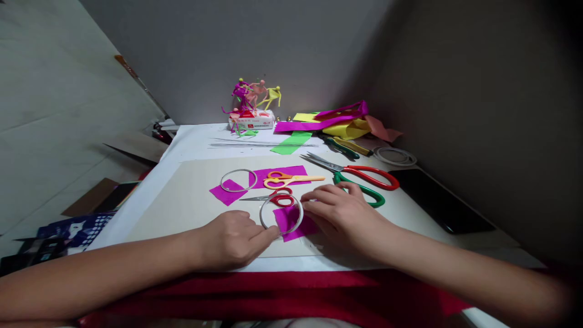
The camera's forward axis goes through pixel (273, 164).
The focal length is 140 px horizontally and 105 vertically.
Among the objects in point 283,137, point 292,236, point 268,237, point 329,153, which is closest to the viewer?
point 268,237

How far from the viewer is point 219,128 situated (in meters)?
0.568

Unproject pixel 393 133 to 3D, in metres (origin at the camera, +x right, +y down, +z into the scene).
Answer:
(0.345, -0.118, 0.408)

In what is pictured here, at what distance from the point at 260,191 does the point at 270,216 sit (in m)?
0.070

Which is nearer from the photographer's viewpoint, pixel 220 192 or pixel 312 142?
pixel 220 192

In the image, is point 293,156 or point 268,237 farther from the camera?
point 293,156

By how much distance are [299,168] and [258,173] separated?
100 mm

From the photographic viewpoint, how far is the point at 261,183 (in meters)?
0.317

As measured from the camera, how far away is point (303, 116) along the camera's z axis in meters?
0.541

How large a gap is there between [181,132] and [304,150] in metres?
0.506

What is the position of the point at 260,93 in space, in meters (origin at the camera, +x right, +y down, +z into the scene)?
(-0.045, -0.303, 0.456)

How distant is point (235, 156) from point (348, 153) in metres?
0.312

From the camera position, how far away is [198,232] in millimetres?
181

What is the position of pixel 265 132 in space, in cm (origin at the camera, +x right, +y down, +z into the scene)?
(-3.3, -15.9, 53.0)

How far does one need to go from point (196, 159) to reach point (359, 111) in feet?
1.613

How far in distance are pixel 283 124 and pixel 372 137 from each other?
11.77 inches

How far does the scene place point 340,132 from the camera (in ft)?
1.442

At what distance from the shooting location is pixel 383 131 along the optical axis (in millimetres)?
398

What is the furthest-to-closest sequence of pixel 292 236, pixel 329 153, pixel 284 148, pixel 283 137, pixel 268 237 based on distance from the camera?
pixel 283 137
pixel 284 148
pixel 329 153
pixel 292 236
pixel 268 237

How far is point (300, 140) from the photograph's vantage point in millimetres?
465

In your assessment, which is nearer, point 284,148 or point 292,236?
point 292,236

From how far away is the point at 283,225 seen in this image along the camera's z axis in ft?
0.781

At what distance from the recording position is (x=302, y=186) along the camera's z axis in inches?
11.83
